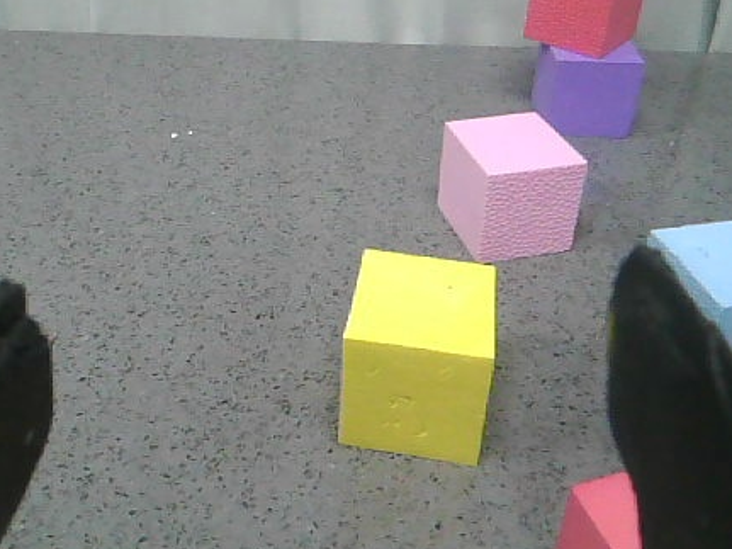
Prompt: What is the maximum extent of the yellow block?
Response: It's about 8 cm long.

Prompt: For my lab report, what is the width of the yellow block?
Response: Close to 6 cm.

